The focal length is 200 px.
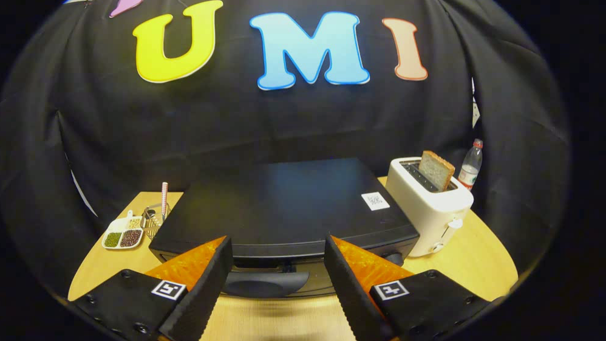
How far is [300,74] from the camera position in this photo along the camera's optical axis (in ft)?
1.60

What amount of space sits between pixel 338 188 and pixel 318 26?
53.4 cm

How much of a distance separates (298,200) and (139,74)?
0.63 metres

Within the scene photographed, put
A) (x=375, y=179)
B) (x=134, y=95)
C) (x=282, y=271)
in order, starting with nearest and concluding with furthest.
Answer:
(x=282, y=271), (x=375, y=179), (x=134, y=95)

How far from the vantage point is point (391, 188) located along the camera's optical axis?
1.379 feet

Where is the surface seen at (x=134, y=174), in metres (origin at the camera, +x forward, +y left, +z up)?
(0.506, 0.599, -0.031)

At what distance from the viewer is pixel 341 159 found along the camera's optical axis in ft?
1.26

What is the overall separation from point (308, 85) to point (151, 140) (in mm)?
532

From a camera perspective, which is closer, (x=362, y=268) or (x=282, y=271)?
(x=362, y=268)

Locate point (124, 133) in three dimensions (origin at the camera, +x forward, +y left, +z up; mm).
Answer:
(431, 592, 133)

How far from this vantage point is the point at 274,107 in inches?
20.51

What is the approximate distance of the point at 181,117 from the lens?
0.47 m

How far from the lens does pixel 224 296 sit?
0.832ft

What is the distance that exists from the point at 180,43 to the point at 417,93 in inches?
32.39

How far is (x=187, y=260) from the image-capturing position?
0.301 ft

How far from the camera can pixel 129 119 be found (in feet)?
1.37

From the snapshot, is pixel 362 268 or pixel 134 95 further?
pixel 134 95
